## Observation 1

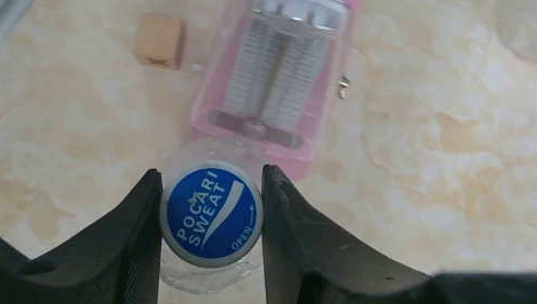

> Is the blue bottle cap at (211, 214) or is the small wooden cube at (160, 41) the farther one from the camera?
the small wooden cube
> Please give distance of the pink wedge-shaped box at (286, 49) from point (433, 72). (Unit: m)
approx. 0.223 m
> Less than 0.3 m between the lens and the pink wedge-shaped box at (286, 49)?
yep
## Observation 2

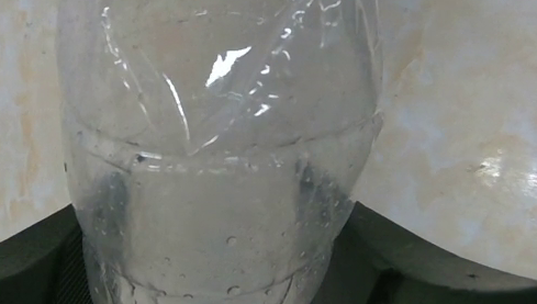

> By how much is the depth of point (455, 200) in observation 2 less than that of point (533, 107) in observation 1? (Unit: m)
0.179 m
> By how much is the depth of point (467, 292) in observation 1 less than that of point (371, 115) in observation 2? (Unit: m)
0.154 m
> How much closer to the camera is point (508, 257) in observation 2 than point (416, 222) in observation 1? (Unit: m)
0.167 m
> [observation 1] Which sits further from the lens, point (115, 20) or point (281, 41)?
point (115, 20)
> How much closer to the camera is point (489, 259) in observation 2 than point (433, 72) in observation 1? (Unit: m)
0.177 m
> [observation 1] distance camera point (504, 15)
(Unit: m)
approx. 0.372 m
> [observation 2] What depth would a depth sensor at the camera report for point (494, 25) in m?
approx. 0.178 m
